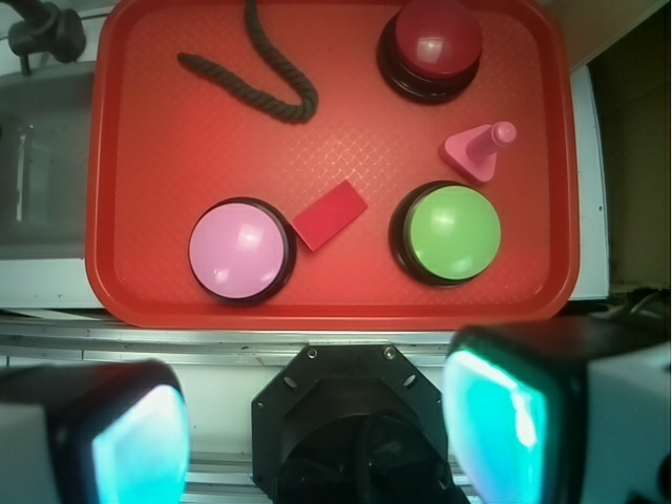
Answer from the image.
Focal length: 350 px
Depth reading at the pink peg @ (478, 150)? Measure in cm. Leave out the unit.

26.3

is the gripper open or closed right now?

it's open

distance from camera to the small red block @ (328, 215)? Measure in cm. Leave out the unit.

27.6

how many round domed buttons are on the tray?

there are three round domed buttons on the tray.

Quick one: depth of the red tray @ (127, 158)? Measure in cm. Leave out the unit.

28.5

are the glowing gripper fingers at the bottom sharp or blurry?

blurry

